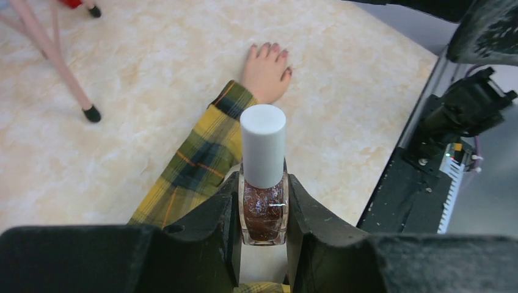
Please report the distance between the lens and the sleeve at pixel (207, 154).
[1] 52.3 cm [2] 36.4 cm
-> 2
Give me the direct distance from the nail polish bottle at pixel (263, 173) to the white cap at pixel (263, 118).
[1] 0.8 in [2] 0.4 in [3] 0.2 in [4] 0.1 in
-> 1
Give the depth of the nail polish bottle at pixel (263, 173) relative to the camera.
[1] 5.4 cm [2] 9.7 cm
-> 2
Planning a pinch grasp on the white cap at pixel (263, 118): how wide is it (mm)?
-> 14 mm
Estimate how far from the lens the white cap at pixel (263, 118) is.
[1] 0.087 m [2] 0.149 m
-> 1
